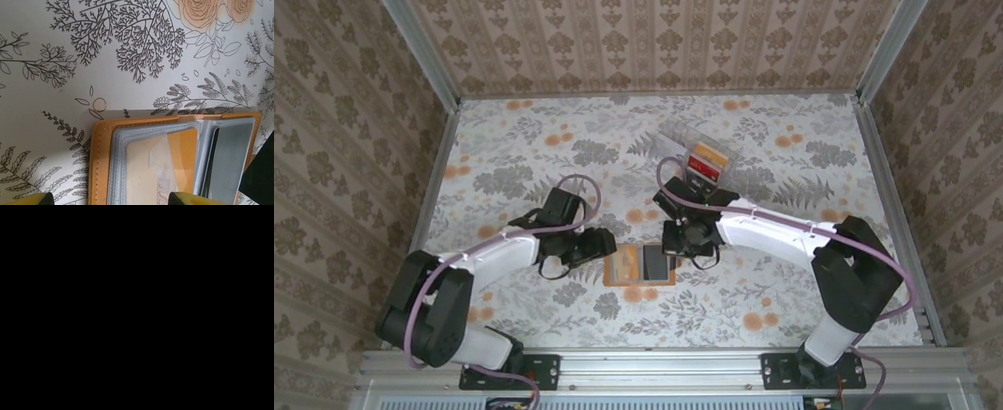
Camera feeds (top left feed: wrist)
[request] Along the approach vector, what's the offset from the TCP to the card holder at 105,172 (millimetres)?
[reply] About 21 millimetres.
